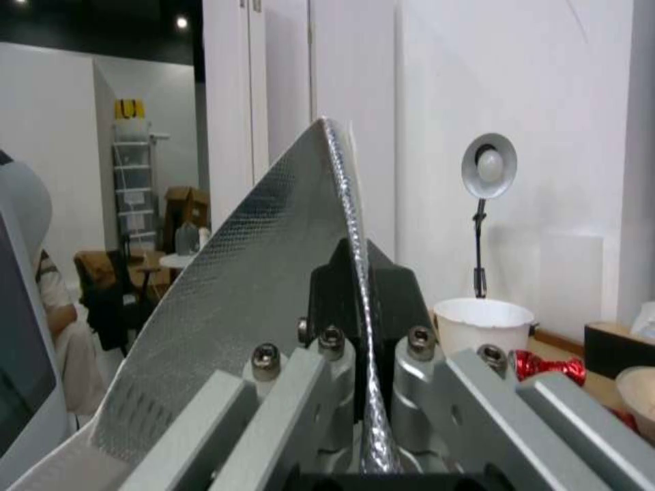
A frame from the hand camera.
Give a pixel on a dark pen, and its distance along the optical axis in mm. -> This photo doesn't show any dark pen.
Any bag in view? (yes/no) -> Yes.
